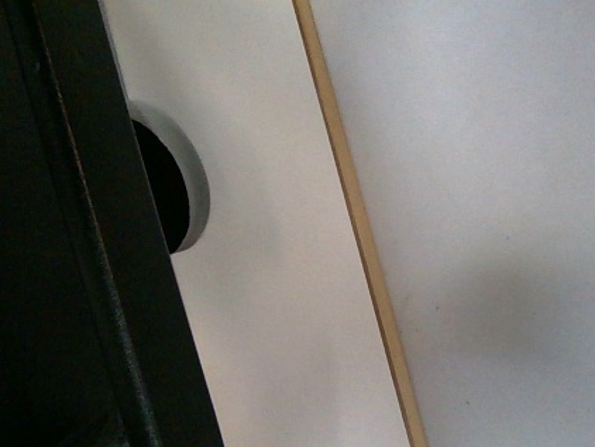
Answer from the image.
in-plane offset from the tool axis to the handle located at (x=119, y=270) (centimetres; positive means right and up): (-4.2, 2.8)
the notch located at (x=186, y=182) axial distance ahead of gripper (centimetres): 7.5
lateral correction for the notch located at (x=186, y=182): left
